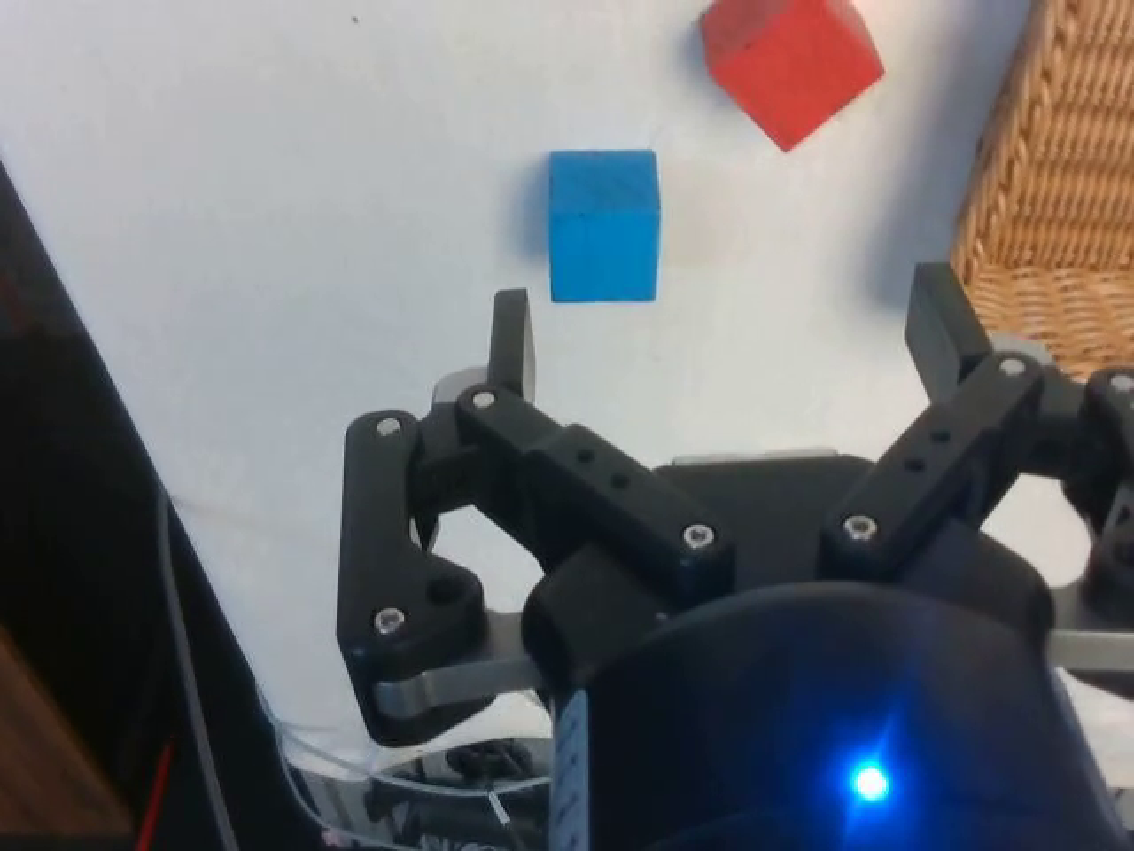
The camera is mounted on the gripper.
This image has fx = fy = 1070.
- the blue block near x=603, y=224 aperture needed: 4.9 centimetres
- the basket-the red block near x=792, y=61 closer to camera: the red block
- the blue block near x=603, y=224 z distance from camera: 46.6 centimetres
